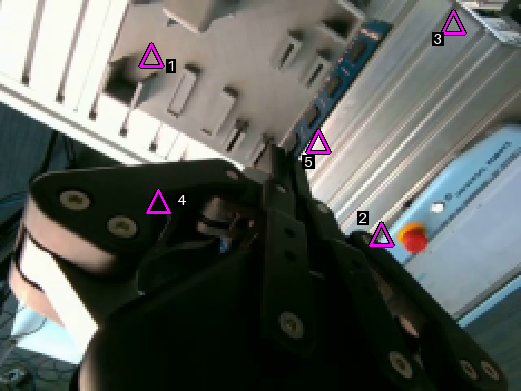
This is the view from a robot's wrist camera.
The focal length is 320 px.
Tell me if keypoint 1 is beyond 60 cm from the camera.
no
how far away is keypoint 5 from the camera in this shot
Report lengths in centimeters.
39.0
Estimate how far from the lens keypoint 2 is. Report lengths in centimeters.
45.6
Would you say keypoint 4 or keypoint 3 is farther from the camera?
keypoint 3
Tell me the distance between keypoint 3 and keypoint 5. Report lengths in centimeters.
17.8
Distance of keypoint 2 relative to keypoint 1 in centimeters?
37.1
